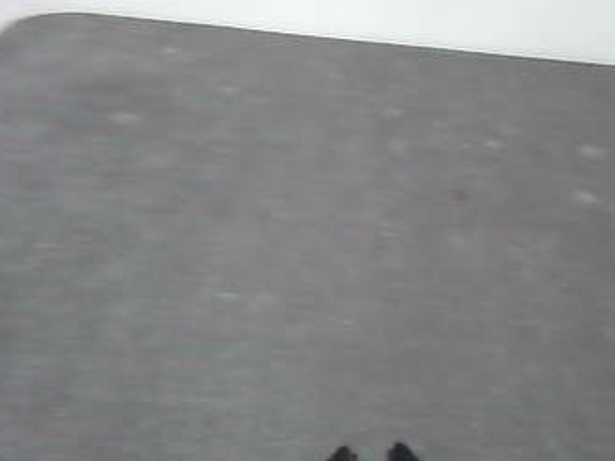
Say whether the spot at (480, 273) sits closer to the lens than the spot at (87, 132) does. (Y/N)
Y

what depth is the spot at (315, 336) at
(in cm) Roughly is fine.
approx. 36 centimeters

what depth is the spot at (417, 174) at
(in cm) Roughly is fine.
approx. 51 centimeters

